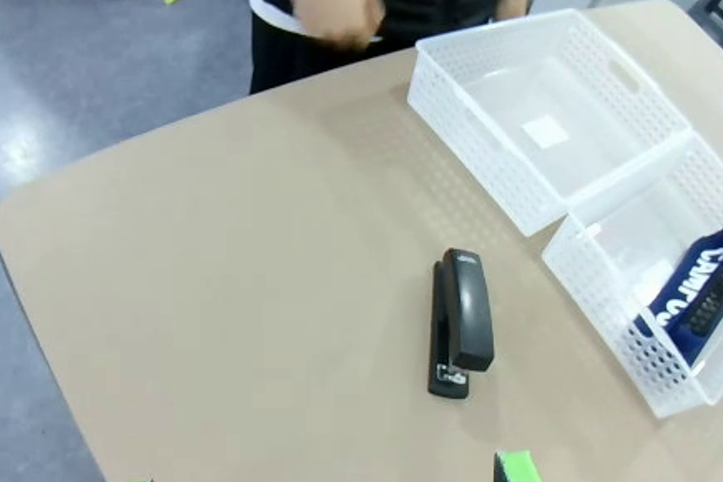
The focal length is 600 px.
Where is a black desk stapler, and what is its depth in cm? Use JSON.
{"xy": [462, 324], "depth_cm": 42.4}
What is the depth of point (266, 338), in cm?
46.0
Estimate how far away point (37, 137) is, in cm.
163.9
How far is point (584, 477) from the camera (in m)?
0.442
